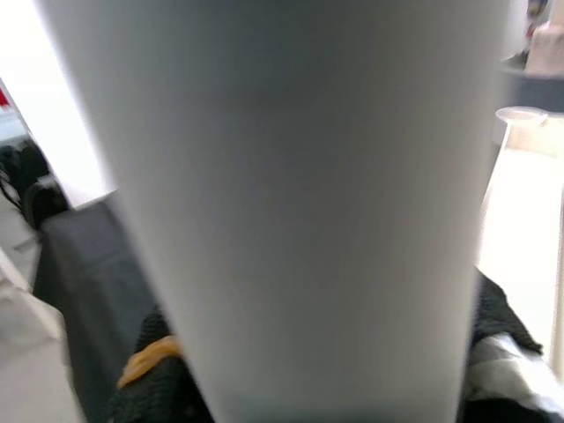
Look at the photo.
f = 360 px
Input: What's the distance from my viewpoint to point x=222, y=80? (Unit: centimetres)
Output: 3.8 centimetres
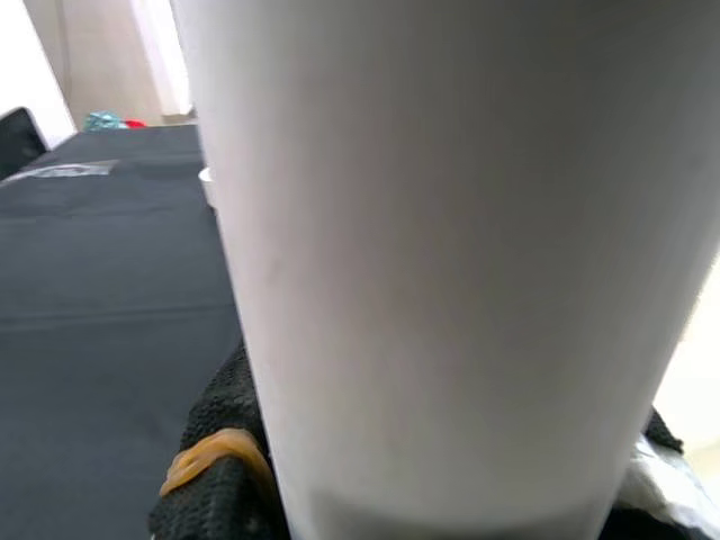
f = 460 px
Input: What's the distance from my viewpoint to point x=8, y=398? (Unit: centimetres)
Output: 26.5 centimetres
